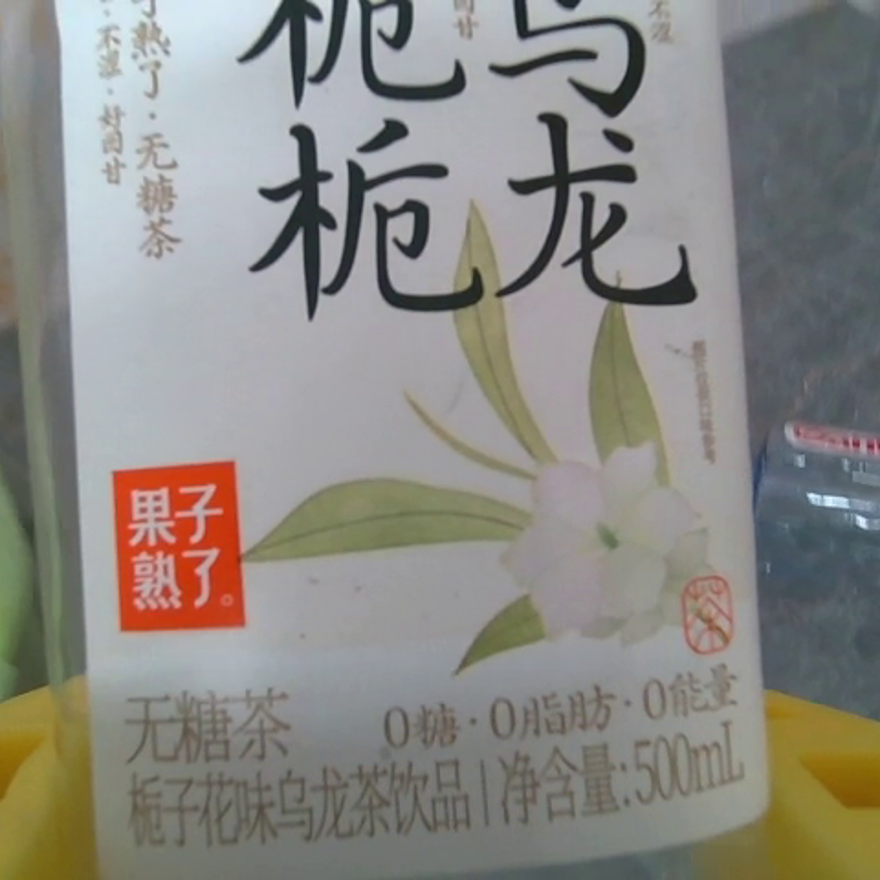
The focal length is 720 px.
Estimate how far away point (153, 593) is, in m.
0.059
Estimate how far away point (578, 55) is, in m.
0.060
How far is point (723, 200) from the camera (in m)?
0.062
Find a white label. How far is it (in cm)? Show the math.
Pixel: (415, 472)
Opposite edges: (79, 447), (746, 410)
Span in the image = sqrt((746 - 79)**2 + (447 - 410)**2) = 668 px
Real span ~ 5.7 cm
Distance from the camera = focal length * real span / span in the image = 720 * 5.7 / 668 = 6.1 cm
